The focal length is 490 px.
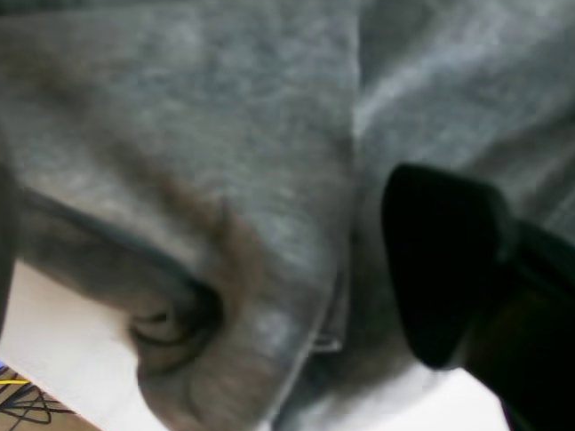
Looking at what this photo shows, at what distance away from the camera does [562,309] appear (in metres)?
0.065

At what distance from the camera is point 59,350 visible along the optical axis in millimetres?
174

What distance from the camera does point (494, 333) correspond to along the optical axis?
0.073 metres

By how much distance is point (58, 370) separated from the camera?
0.578ft

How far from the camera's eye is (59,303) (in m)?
0.170

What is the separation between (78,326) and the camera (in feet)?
0.564

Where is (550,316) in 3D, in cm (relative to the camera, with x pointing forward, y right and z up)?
(6.6, 3.1, -1.2)

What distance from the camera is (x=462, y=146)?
0.113 meters

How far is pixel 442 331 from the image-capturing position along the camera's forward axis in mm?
80

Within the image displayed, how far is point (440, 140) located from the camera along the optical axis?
0.113 m
